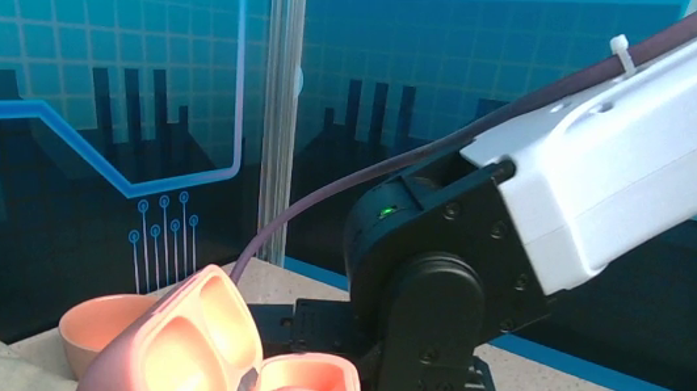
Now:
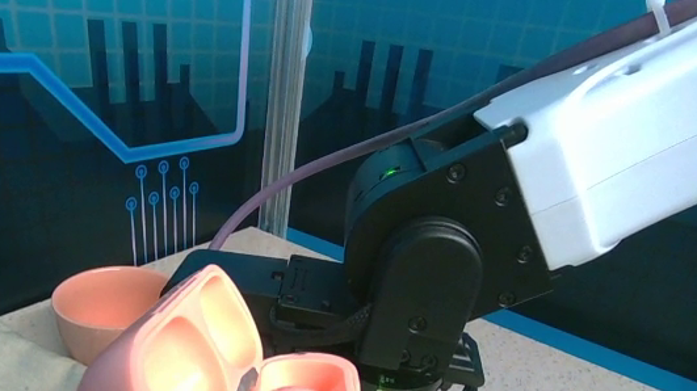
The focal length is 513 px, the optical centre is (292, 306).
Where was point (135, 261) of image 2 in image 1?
[138, 290]
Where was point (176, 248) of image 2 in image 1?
[177, 278]
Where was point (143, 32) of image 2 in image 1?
[144, 77]
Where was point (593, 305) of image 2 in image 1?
[580, 322]
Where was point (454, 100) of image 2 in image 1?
[439, 133]
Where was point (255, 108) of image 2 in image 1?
[251, 144]
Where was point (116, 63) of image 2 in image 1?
[119, 106]
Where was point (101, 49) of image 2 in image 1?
[105, 94]
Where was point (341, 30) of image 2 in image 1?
[330, 71]
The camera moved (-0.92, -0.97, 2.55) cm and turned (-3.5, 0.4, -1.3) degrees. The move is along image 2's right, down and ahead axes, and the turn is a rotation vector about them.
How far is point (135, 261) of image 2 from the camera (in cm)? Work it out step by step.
In image 1: (138, 290)
Lens distortion: small
Without the rotation = (138, 290) rotated by (3.5, -0.4, 1.3) degrees = (134, 255)
Parallax in y = 255 - 261 = -6 px, too small to triangulate
Depth by eye ≈ 70.1 cm
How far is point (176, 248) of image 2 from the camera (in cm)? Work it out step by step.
In image 1: (177, 278)
Lens distortion: small
Without the rotation = (177, 278) rotated by (3.5, -0.4, 1.3) degrees = (174, 244)
Parallax in y = 244 - 248 = -4 px, too small to triangulate
Depth by eye ≈ 75.3 cm
